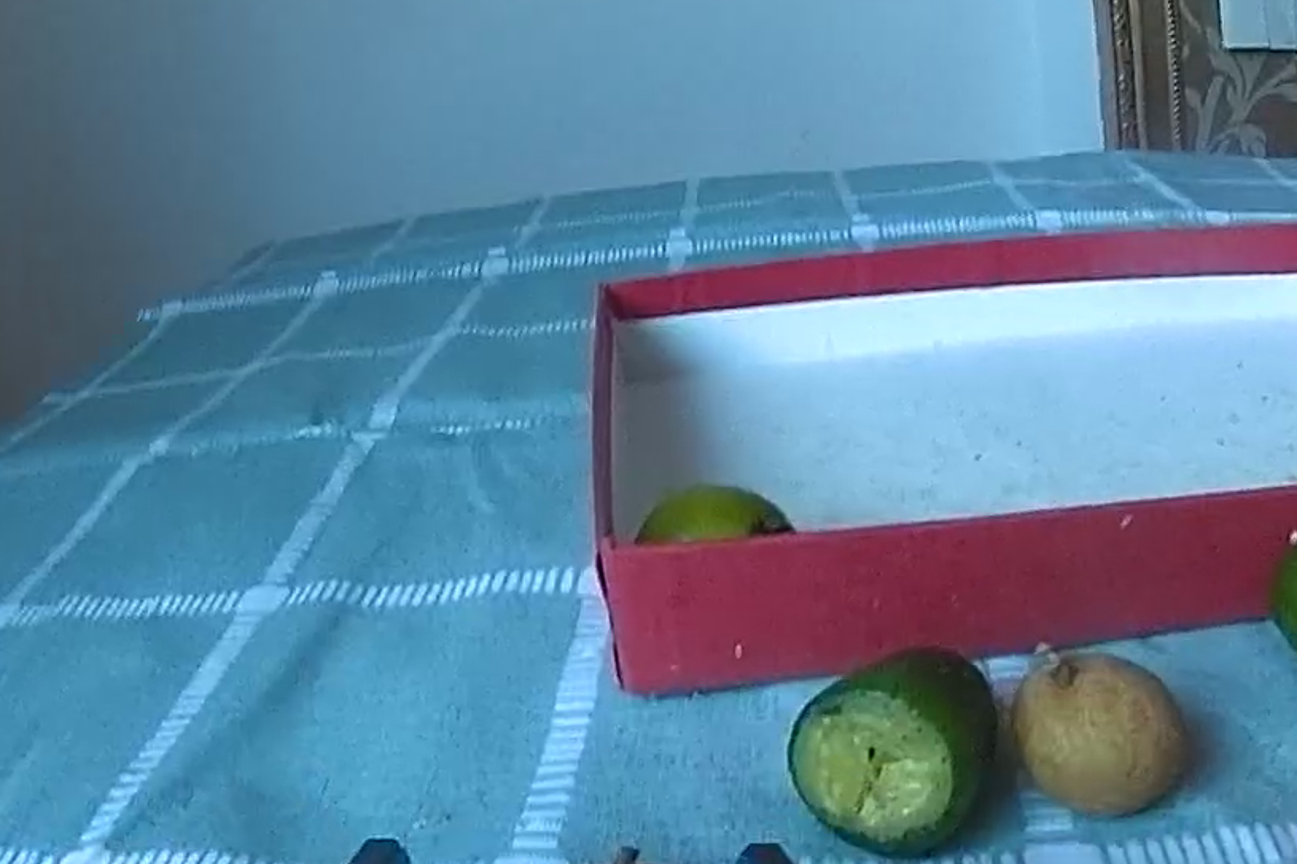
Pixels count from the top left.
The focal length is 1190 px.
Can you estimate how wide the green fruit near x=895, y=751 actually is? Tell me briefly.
Around 1.4 inches across.

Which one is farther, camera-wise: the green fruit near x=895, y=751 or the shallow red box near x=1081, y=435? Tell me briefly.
The shallow red box is deeper.

